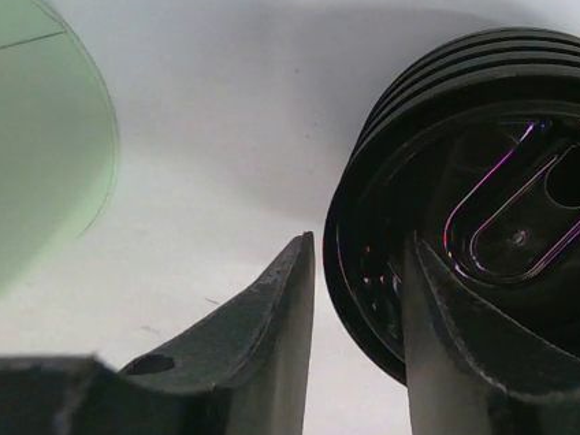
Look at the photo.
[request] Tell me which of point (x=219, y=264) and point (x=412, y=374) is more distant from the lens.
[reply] point (x=219, y=264)
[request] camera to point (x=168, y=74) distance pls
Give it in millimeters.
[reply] 191
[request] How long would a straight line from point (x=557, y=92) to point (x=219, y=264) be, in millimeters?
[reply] 137
